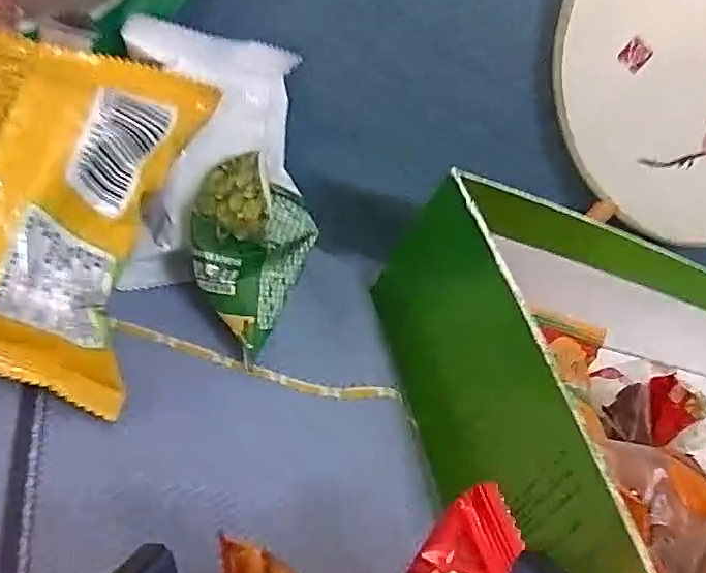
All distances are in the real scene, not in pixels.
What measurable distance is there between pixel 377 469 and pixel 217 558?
7.2 centimetres

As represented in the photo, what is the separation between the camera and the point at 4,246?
7.12 inches

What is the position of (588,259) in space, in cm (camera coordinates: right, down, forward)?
(11.3, -1.4, 35.7)

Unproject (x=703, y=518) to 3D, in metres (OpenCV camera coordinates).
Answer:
(0.107, 0.068, 0.208)

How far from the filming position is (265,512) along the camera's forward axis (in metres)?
0.214

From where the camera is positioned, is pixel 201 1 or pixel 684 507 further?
pixel 201 1

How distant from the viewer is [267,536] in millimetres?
207

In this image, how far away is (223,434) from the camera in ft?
0.753

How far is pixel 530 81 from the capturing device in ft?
1.141

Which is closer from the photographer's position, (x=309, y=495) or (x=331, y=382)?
(x=309, y=495)

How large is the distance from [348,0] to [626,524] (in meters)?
0.231

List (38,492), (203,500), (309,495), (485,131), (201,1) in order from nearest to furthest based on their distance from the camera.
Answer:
(38,492), (203,500), (309,495), (201,1), (485,131)

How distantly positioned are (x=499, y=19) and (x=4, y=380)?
256 mm

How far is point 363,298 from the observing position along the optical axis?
322mm

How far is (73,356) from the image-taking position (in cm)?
19.9

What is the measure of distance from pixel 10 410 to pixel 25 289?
0.116ft

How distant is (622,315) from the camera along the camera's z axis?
1.285 feet

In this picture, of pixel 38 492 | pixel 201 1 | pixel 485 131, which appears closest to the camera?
pixel 38 492

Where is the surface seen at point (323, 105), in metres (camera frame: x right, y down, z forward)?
(-0.013, -0.079, 0.328)

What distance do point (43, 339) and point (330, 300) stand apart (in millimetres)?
137

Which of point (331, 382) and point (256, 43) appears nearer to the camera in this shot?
point (331, 382)

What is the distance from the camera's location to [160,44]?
25.2 centimetres

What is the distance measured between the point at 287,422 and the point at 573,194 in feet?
0.697
